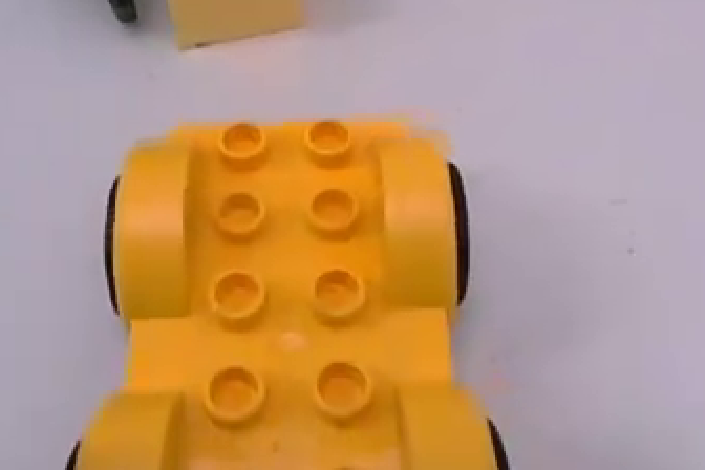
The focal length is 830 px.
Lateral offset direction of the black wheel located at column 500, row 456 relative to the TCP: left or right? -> That's right.
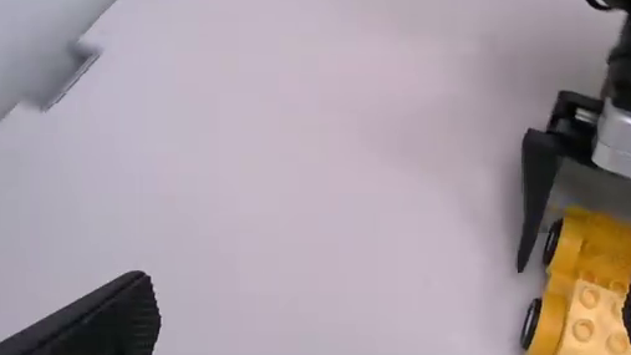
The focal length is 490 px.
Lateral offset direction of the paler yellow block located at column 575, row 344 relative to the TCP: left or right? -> That's right.
